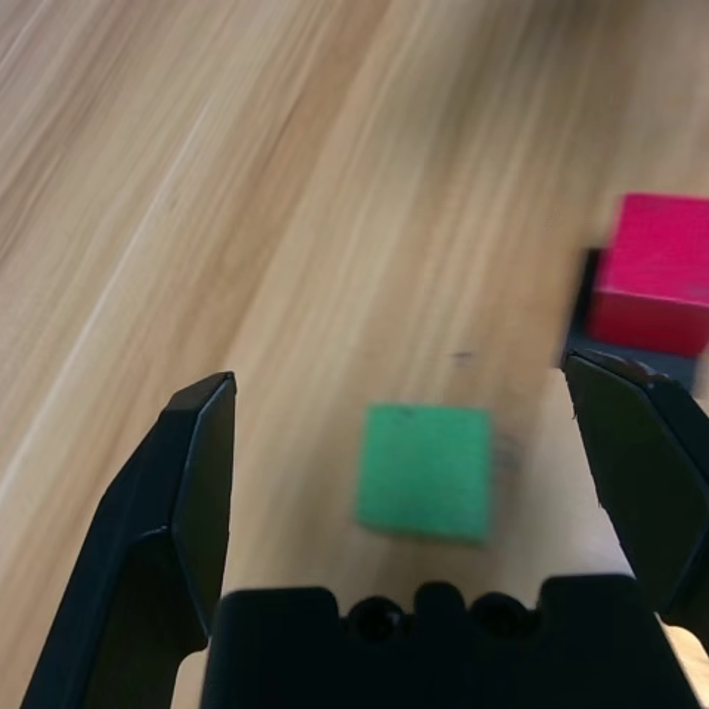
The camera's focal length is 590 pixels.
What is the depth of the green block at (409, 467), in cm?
22.4
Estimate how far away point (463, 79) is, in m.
0.303
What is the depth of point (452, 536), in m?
0.212
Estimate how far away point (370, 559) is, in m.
0.217
